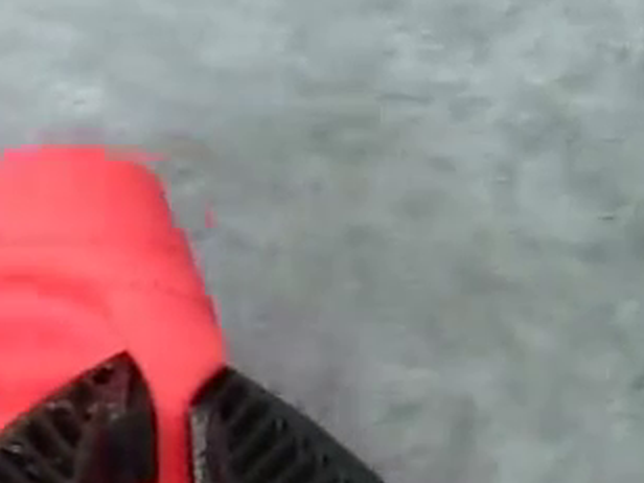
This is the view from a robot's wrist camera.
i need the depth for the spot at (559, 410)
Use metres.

0.196 metres.

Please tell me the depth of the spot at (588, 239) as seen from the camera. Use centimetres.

19.9 centimetres.

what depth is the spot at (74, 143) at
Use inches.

7.3 inches.

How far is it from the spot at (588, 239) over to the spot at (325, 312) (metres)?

0.054 metres.

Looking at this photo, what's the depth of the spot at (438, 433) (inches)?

7.6 inches.

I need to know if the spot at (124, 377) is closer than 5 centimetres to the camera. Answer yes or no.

No.

